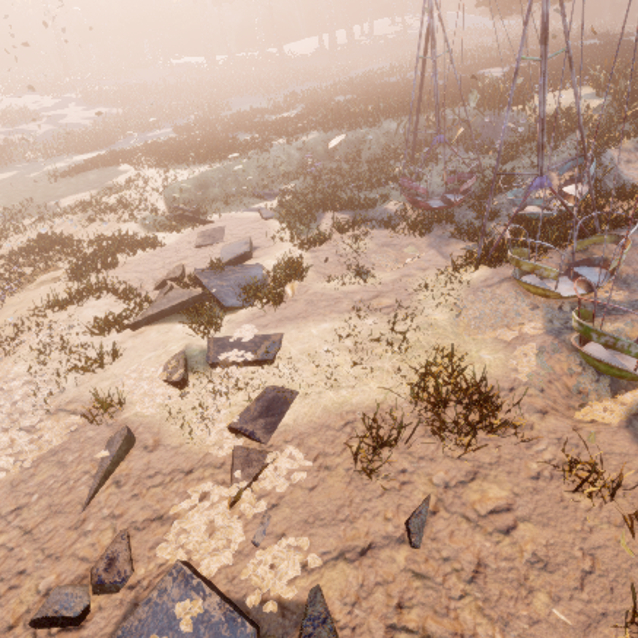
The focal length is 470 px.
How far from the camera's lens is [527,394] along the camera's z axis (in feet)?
23.3

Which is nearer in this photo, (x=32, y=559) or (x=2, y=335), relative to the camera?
(x=32, y=559)

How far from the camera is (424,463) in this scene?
6.42 metres

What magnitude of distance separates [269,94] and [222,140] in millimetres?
26055

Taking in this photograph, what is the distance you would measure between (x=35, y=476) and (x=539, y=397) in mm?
7914

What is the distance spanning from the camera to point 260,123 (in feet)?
93.6

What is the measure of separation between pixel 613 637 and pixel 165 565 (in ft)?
15.7

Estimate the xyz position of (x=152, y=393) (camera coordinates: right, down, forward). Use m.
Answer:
(-3.06, 1.34, 8.88)

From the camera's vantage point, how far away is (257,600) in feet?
17.6

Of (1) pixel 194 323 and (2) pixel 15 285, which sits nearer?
(1) pixel 194 323

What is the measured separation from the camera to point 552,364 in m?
7.79

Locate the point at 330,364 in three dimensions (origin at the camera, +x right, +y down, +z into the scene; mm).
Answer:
(229, 798, 8639)

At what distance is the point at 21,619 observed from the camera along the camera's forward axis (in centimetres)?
576

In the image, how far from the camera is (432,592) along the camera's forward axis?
5.07m

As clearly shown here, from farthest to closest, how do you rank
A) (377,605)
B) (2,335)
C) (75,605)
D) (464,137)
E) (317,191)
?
(464,137)
(317,191)
(2,335)
(75,605)
(377,605)

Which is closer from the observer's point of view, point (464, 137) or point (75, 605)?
point (75, 605)

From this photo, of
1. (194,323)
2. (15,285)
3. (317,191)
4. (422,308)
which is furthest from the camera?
(317,191)

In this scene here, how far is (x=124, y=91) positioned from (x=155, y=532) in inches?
2149

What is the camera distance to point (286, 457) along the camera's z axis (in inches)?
275

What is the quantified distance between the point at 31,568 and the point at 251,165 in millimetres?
17214

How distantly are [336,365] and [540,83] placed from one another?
6.85 metres

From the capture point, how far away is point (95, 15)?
248 feet

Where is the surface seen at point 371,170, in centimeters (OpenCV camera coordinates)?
(218, -613, 1863)
